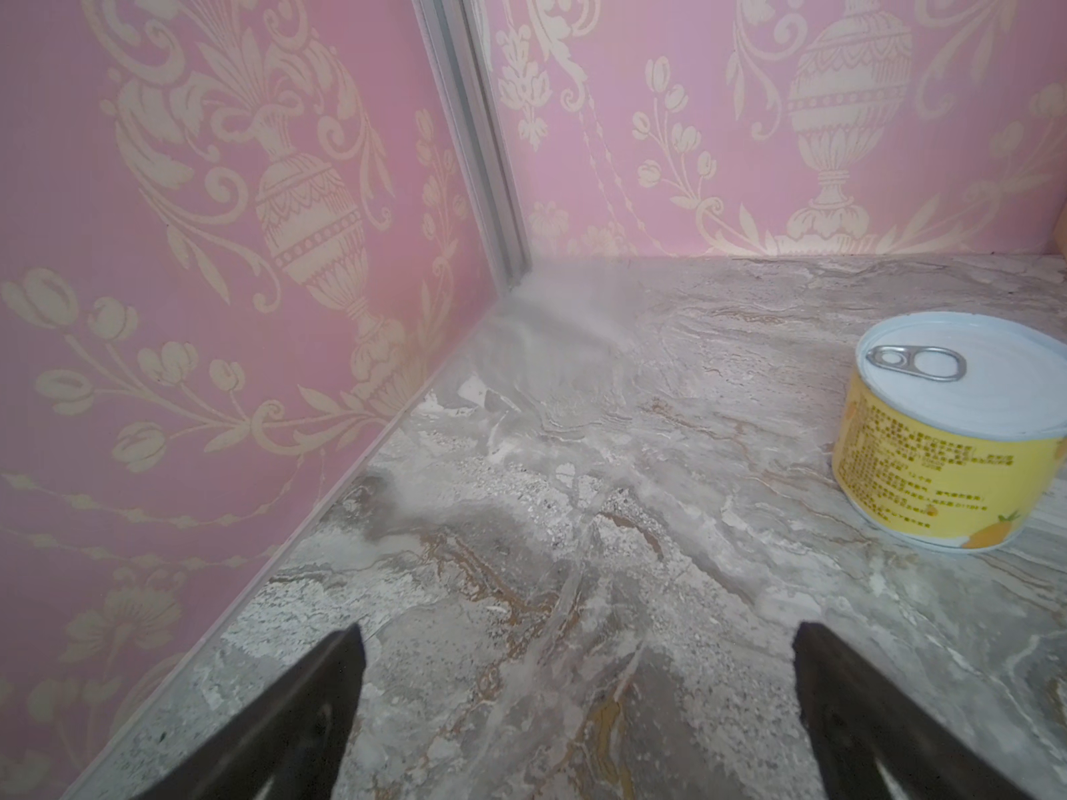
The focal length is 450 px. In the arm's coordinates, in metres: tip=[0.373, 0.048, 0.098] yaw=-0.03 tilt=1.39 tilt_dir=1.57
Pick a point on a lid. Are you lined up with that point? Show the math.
Lid: at (971, 373)
Going straight down, the gripper lands at: (616, 782)
Offset right in the picture ≈ 0.150 m
Offset up in the picture ≈ 0.098 m
Picture right, in the arm's axes = (cos(yaw), sin(yaw)) = (cos(-0.03), sin(-0.03)) = (1.000, -0.030)
Picture up, in the arm's axes = (-sin(yaw), cos(yaw)) = (0.030, 1.000)
Move = offset right * picture right + offset up * picture up = 0.150 * (1.000, -0.030) + 0.098 * (0.030, 1.000) = (0.153, 0.093) m
Target = tip + move = (0.373, 0.048) + (0.153, 0.093) = (0.526, 0.141) m
Length of the move = sqrt(0.153^2 + 0.093^2) = 0.179 m
Lined up (within 0.02 m)? 0.179 >= 0.02, so no
